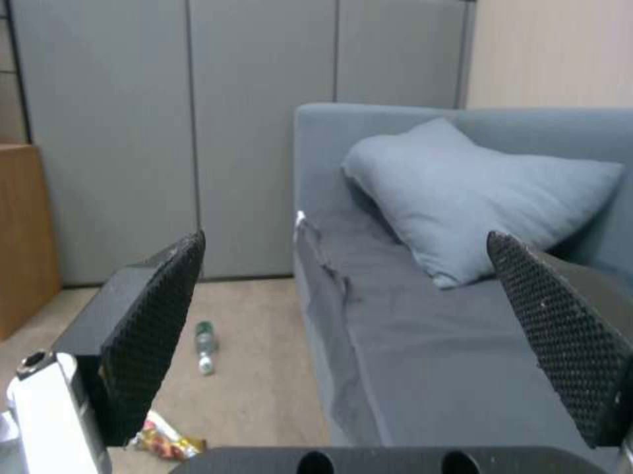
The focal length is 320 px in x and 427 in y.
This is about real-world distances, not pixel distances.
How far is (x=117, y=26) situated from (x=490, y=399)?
1546 mm

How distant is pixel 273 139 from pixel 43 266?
1009 mm

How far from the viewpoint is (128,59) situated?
4.271 ft

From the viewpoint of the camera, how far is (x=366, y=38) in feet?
4.697

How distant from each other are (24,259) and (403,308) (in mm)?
1355

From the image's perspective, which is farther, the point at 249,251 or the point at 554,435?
the point at 249,251

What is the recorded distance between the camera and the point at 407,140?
114.6cm

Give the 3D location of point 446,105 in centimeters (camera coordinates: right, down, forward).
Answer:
(62.9, -48.6, 157.8)

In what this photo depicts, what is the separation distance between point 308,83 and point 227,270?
792 mm

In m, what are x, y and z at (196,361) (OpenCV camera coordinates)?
(-0.394, 0.302, 1.039)

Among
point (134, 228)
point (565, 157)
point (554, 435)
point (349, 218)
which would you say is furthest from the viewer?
point (134, 228)

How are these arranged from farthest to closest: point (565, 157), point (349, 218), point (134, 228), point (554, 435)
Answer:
1. point (134, 228)
2. point (349, 218)
3. point (565, 157)
4. point (554, 435)

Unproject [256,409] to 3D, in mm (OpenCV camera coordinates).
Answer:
(-171, 357, 881)

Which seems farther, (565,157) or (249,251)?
(249,251)

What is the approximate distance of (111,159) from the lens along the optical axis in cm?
139.6

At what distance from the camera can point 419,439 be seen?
0.353 metres

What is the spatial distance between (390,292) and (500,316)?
7.77 inches

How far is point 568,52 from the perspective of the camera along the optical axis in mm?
1017

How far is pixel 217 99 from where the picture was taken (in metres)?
1.399

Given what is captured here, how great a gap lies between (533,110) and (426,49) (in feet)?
1.956

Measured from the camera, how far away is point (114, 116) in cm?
135.1

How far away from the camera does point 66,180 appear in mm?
1391
